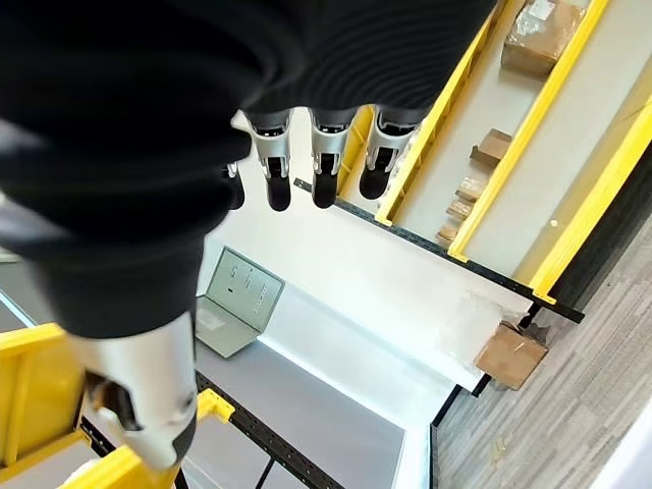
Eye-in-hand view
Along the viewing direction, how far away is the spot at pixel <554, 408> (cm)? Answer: I'd estimate 98.0 cm.
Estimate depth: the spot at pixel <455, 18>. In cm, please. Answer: It's about 6.3 cm away.
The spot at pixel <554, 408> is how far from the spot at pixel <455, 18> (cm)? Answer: They're about 126.6 cm apart.
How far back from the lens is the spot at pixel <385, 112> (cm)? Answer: Its depth is about 10.7 cm.
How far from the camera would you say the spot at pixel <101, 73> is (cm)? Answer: It's roughly 3.9 cm from the lens.
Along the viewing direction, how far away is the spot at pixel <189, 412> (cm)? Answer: Roughly 8.0 cm.
